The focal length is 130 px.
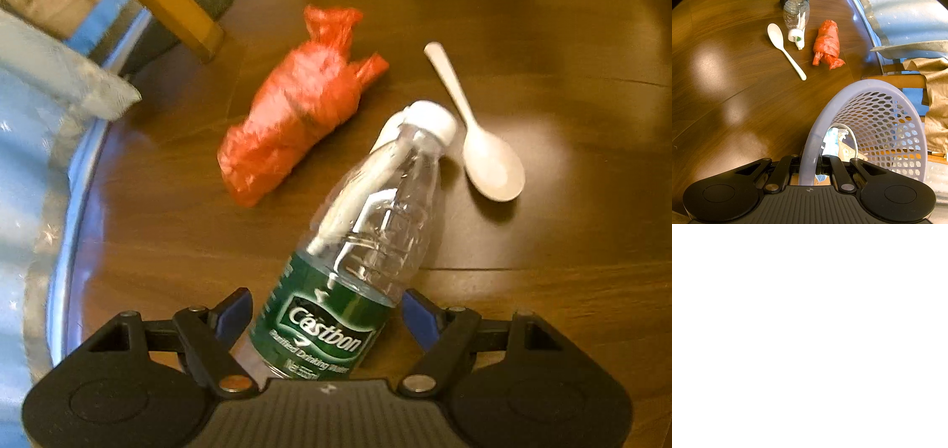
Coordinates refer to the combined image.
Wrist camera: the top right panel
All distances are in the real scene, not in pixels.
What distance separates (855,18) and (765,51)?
0.571 metres

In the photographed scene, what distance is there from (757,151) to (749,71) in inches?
5.95

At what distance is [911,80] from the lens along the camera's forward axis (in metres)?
0.317

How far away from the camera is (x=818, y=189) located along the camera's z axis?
5.8cm

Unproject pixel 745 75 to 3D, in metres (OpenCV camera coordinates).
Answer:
(-0.108, -0.083, 0.207)

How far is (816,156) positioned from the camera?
0.094 m

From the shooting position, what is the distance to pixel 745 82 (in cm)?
20.9

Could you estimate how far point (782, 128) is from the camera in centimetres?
26.5

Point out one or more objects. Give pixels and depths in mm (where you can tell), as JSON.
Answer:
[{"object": "tilted lilac mesh basket", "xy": [870, 86]}, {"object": "bottle", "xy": [797, 15], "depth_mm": 219}, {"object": "tan cloth", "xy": [935, 103]}]

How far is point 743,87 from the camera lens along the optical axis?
0.207 metres

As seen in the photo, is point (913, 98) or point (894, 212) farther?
point (913, 98)

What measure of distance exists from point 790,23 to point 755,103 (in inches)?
7.71

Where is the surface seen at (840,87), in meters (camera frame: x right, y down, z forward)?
(0.107, -0.105, 0.384)

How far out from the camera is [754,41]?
0.680ft

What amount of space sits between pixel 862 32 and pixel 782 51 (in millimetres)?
535

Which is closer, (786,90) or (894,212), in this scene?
(894,212)

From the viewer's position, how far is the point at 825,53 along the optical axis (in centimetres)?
28.3

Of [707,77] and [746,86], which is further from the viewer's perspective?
[746,86]
